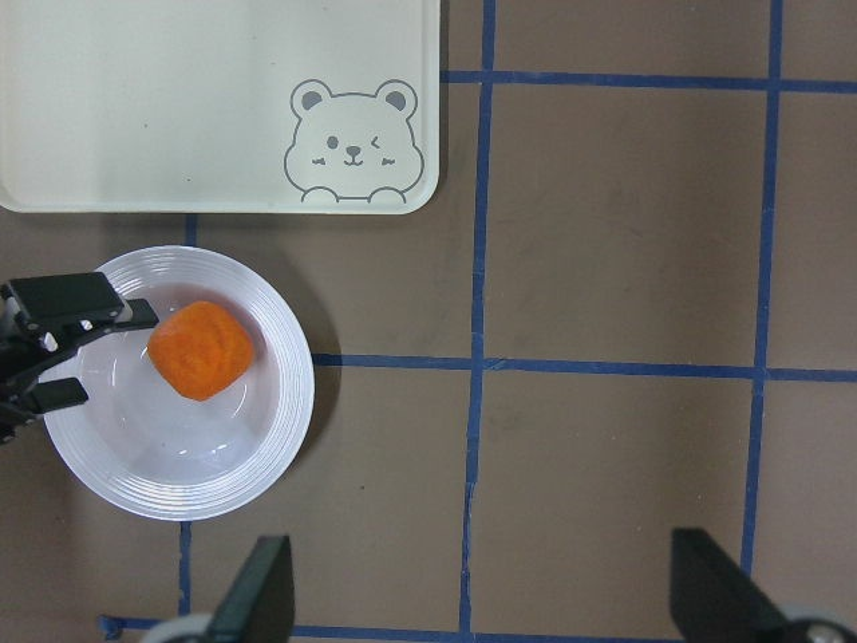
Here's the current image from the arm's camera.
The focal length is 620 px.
1. Relative to the TCP, is the white round plate at x=162, y=454 off to the right? Reply YES or NO.
NO.
2. What is the forward (approach-axis) distance from the jaw tips to the white round plate at x=162, y=454?
Approx. 0.352 metres.
